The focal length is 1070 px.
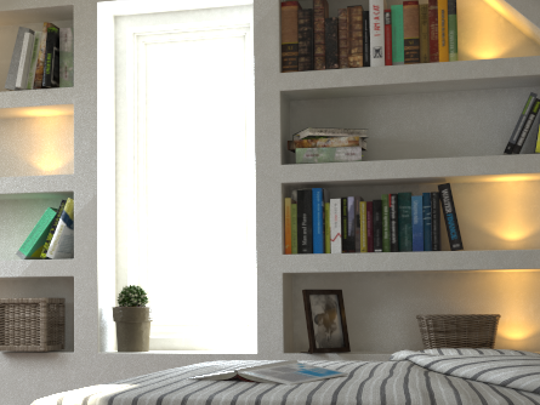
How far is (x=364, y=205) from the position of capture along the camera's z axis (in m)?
3.80

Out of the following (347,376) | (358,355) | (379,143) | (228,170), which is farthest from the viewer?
(228,170)

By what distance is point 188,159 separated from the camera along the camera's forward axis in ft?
14.0

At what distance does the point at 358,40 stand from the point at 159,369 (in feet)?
4.53

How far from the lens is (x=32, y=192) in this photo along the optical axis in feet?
13.1

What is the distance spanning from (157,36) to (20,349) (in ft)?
4.44

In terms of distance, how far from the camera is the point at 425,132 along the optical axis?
395cm

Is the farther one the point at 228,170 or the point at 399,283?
the point at 228,170

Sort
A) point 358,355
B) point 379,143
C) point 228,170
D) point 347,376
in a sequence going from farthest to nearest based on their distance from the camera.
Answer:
point 228,170, point 379,143, point 358,355, point 347,376

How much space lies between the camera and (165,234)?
14.0 feet

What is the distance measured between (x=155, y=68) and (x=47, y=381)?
1.33 meters

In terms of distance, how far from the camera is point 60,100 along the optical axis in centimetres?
402

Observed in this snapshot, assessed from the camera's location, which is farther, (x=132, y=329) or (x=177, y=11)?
(x=177, y=11)

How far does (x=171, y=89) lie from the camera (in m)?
4.32

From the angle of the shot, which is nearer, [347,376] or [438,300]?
[347,376]

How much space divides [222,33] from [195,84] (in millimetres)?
235

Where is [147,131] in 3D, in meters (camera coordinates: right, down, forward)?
(-0.49, -0.28, 4.27)

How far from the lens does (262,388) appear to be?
2.11 meters

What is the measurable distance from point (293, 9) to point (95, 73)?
0.78 m

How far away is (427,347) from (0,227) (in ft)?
5.77

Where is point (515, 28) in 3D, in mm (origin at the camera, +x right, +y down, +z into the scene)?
(870, -620, 3927)

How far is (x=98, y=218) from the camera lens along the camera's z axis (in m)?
3.96

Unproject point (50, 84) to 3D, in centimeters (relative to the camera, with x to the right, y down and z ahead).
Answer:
(-84, -45, 402)
